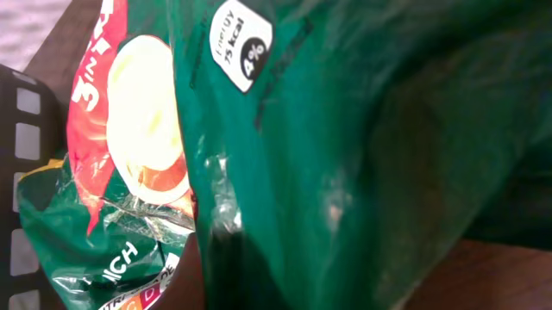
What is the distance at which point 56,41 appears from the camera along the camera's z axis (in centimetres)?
31.1

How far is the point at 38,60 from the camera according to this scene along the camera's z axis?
331mm

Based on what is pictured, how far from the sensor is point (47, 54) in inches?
12.56

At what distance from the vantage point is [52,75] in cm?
30.2

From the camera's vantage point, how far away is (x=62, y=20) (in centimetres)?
31.0

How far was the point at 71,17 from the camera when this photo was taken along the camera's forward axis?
299 mm

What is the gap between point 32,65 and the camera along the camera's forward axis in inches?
13.36
